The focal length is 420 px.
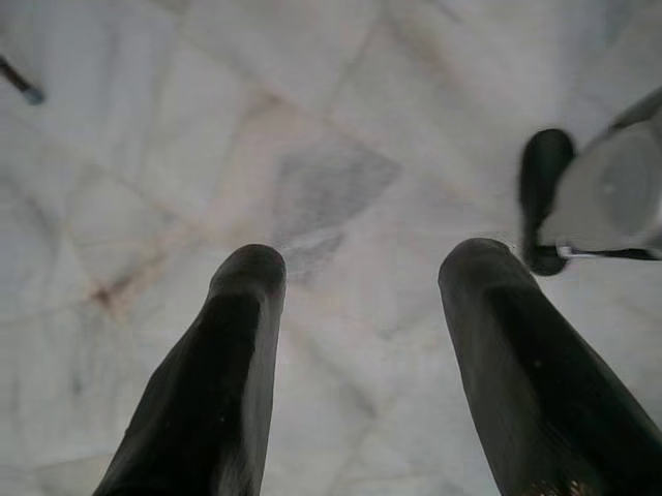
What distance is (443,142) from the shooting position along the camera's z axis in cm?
56.7

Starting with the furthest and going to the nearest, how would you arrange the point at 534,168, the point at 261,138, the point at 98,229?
the point at 98,229 > the point at 261,138 > the point at 534,168

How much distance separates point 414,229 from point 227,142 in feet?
1.03

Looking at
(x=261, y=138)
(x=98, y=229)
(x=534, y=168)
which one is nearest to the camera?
(x=534, y=168)

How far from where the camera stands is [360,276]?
62.6cm

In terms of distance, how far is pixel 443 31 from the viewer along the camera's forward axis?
21.25 inches

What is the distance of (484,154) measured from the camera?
1.826ft

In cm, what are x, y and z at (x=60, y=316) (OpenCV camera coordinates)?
(-53.5, 12.8, 80.7)

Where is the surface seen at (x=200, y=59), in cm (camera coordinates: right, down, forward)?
(-20.3, -29.7, 63.1)

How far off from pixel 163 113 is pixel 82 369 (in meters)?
0.53

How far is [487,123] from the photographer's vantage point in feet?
1.80

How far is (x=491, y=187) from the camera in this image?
56.0cm

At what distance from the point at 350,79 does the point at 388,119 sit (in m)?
0.08

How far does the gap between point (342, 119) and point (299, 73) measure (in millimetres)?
91

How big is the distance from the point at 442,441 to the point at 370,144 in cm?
46.7

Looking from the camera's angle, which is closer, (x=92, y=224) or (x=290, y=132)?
(x=290, y=132)

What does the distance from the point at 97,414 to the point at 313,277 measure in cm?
55.0

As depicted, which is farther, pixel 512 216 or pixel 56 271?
pixel 56 271

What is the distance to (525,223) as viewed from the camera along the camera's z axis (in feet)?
1.78

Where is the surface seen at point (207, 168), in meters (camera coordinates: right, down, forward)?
(-0.197, -0.132, 0.653)

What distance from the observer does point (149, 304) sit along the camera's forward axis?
2.432ft

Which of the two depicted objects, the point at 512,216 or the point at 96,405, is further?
the point at 96,405

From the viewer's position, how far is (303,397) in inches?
26.90
